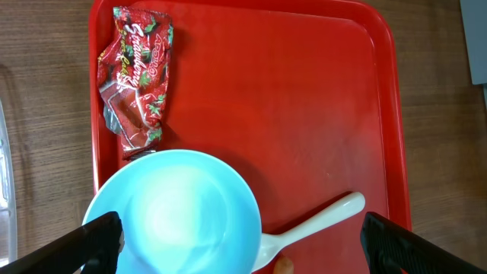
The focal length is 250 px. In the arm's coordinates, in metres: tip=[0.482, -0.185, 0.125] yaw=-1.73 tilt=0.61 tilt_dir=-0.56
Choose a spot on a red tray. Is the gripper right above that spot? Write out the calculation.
Red tray: pixel (283, 91)
Where the gripper would land: (204, 189)
Error right in the picture ≈ 0.077 m
Error up in the picture ≈ 0.094 m
Picture right, in the arm's axes = (cos(yaw), sin(yaw)) = (cos(-1.73), sin(-1.73)) = (-0.159, -0.987)
Picture up, in the arm's axes = (-sin(yaw), cos(yaw)) = (0.987, -0.159)
Move = error right × picture right + error up × picture up = 0.077 × (-0.159, -0.987) + 0.094 × (0.987, -0.159) = (0.081, -0.091) m
Goal = tip + move = (0.482, -0.185) + (0.081, -0.091) = (0.563, -0.276) m
Length of the move = √(0.081² + (-0.091)²) = 0.122 m
Lined up (within 0.02 m)? 0.122 ≥ 0.02, so no
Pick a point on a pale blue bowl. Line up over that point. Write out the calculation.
Pale blue bowl: pixel (179, 196)
Where the gripper would land: (204, 189)
Error right in the picture ≈ -0.020 m
Error up in the picture ≈ -0.006 m
Picture right, in the arm's axes = (cos(yaw), sin(yaw)) = (cos(-1.73), sin(-1.73)) = (-0.159, -0.987)
Picture up, in the arm's axes = (-sin(yaw), cos(yaw)) = (0.987, -0.159)
Move = error right × picture right + error up × picture up = -0.020 × (-0.159, -0.987) + (-0.006) × (0.987, -0.159) = (-0.003, 0.021) m
Goal = tip + move = (0.482, -0.185) + (-0.003, 0.021) = (0.479, -0.164) m
Length of the move = √((-0.003)² + 0.021²) = 0.021 m
Lined up before the move (within 0.02 m)? 0.021 ≥ 0.02, so no
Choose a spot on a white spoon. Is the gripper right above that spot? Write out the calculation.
White spoon: pixel (347, 206)
Where the gripper would land: (204, 189)
Error right in the picture ≈ 0.143 m
Error up in the picture ≈ -0.020 m
Picture right, in the arm's axes = (cos(yaw), sin(yaw)) = (cos(-1.73), sin(-1.73)) = (-0.159, -0.987)
Picture up, in the arm's axes = (-sin(yaw), cos(yaw)) = (0.987, -0.159)
Move = error right × picture right + error up × picture up = 0.143 × (-0.159, -0.987) + (-0.020) × (0.987, -0.159) = (-0.042, -0.138) m
Goal = tip + move = (0.482, -0.185) + (-0.042, -0.138) = (0.440, -0.323) m
Length of the move = √((-0.042)² + (-0.138)²) = 0.144 m
Lined up (within 0.02 m)? 0.144 ≥ 0.02, so no
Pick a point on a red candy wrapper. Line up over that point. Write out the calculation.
Red candy wrapper: pixel (134, 58)
Where the gripper would land: (204, 189)
Error right in the picture ≈ -0.061 m
Error up in the picture ≈ 0.107 m
Picture right, in the arm's axes = (cos(yaw), sin(yaw)) = (cos(-1.73), sin(-1.73)) = (-0.159, -0.987)
Picture up, in the arm's axes = (-sin(yaw), cos(yaw)) = (0.987, -0.159)
Move = error right × picture right + error up × picture up = -0.061 × (-0.159, -0.987) + 0.107 × (0.987, -0.159) = (0.115, 0.043) m
Goal = tip + move = (0.482, -0.185) + (0.115, 0.043) = (0.597, -0.142) m
Length of the move = √(0.115² + 0.043²) = 0.123 m
Lined up before the move (within 0.02 m)? 0.123 ≥ 0.02, so no
